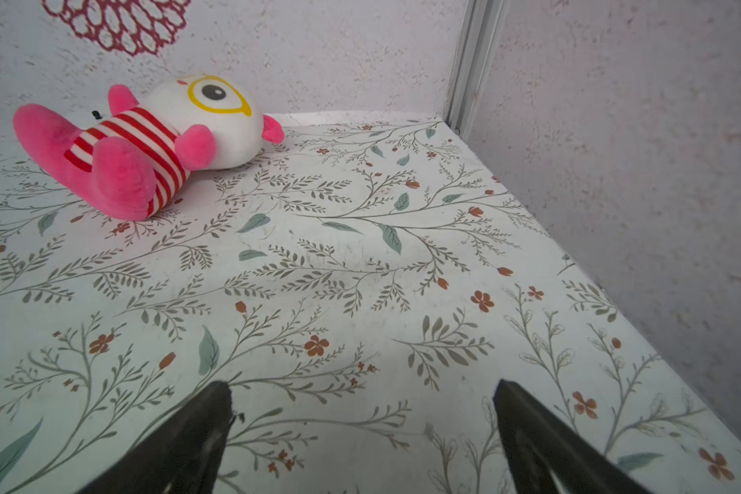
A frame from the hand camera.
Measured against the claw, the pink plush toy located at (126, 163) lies left.
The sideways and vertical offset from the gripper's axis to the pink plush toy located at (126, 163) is 18.8 cm left and 4.3 cm up.
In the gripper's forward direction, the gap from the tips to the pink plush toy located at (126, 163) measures 15.5 cm.
